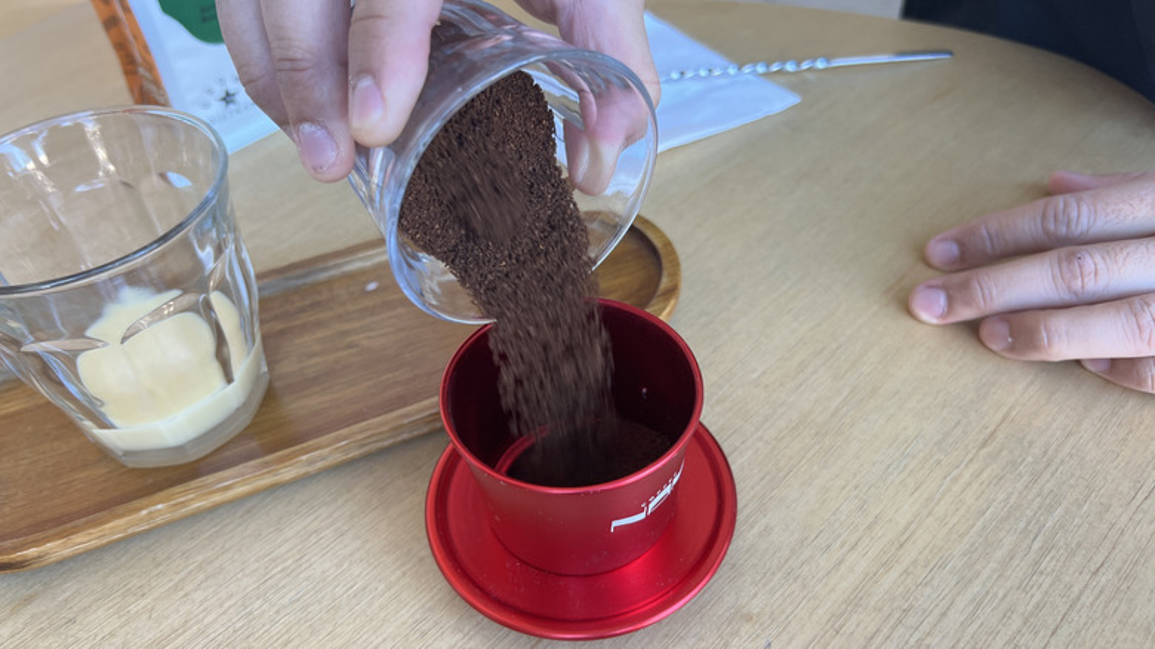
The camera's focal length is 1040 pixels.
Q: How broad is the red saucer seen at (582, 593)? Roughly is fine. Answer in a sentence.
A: I'd say 8 centimetres.
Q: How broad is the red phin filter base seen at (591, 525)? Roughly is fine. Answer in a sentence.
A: I'd say 9 centimetres.
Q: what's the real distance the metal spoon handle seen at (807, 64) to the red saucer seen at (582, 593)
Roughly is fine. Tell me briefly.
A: About 35 centimetres apart.
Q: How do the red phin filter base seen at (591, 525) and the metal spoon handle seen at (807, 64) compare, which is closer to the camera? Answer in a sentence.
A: The red phin filter base is nearer.
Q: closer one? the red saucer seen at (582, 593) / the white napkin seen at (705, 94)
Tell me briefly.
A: the red saucer
